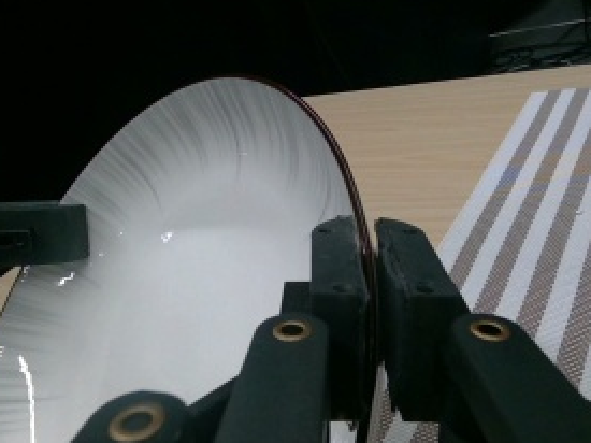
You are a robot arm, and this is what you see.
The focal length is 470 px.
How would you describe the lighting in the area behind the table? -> The area behind the table is very dark, with little detail visible.
Seen from the camera, which is farther off, the surface at 454,388 or the surface at 482,140? -> the surface at 482,140
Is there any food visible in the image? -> No, there is no food visible in the image.
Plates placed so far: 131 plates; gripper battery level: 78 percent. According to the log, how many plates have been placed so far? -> 131 plates
Need the closer of the plate at 192,259 and the surface at 407,166 to the camera. -> The plate at 192,259, by the look of it.
Which is farther away in this picture, the surface at 566,315 or the surface at 467,347? -> The surface at 566,315 sits farther back.
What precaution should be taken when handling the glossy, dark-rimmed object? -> It should be gripped firmly but gently at the rim and set down slowly so that it does not slip or chip.
Depth to the surface at 589,7, please. Report lengths in inches. A rough figure will do. -> Approximately 72 inches.
